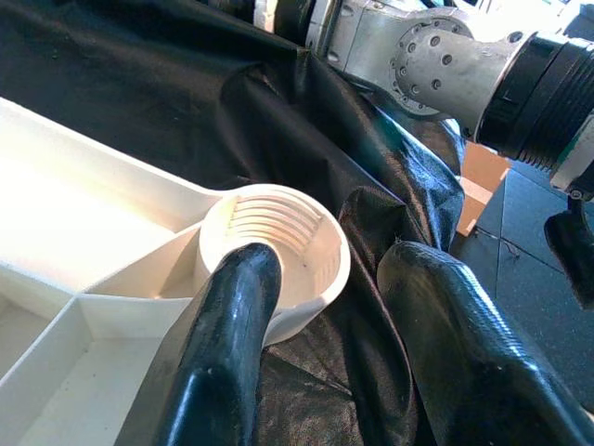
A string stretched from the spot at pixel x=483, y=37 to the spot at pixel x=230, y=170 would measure 137 millimeters.
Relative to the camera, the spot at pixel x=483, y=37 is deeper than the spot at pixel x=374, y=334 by 34 millimeters.
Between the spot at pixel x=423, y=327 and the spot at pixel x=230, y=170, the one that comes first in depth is the spot at pixel x=423, y=327.
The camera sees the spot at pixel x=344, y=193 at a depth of 168 millimeters.
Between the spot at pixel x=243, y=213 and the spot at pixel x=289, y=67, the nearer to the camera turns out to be the spot at pixel x=243, y=213.
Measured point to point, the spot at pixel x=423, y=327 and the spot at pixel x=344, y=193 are 98 millimeters apart.
